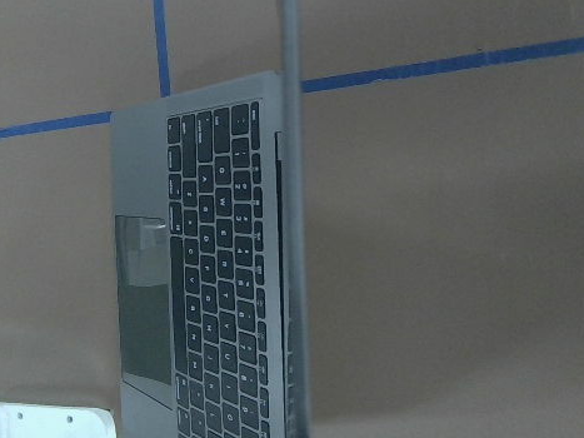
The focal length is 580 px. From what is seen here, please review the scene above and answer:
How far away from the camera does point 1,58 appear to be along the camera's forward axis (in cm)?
55.5

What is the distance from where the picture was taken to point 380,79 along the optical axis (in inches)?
17.47

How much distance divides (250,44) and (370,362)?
0.271m

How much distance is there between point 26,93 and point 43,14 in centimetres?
7.7

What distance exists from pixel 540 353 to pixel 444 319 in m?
0.067

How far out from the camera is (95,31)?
52.0 cm

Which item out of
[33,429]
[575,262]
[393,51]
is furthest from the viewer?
[33,429]

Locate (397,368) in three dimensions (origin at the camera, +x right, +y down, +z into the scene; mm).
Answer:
(79, 112, 446)

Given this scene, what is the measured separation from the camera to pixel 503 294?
42.3cm

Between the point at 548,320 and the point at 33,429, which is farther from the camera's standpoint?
the point at 33,429

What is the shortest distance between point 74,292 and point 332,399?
0.859 ft

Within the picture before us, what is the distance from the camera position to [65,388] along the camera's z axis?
1.818 ft

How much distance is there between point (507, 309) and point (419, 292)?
0.199 feet

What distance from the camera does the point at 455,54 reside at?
42.6cm

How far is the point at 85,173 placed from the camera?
20.98 inches

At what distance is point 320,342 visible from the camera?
1.522 feet

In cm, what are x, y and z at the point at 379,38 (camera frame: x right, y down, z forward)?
(6.6, -13.8, 44.3)

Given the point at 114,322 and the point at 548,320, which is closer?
the point at 548,320

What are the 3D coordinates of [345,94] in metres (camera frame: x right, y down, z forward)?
(0.042, -0.097, 0.451)

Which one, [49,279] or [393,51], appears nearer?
[393,51]

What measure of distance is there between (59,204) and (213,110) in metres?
0.234

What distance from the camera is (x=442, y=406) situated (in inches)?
17.19

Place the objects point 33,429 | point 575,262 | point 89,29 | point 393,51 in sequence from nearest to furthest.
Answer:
point 575,262 < point 393,51 < point 89,29 < point 33,429
